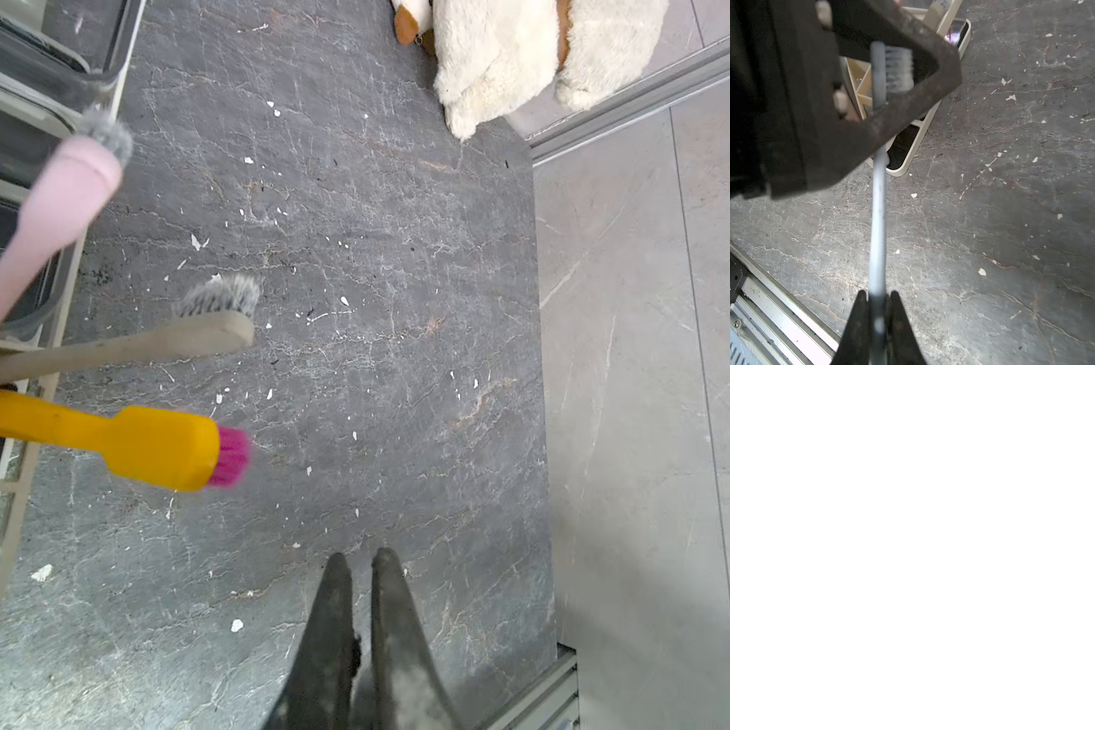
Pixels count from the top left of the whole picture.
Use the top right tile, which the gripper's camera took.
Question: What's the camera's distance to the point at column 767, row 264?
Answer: 29 cm

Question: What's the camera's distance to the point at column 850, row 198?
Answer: 29 cm

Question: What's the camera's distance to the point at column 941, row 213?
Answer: 26 cm

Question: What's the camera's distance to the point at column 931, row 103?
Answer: 8 cm

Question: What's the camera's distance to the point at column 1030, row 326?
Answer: 22 cm

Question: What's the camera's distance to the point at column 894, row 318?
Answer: 7 cm

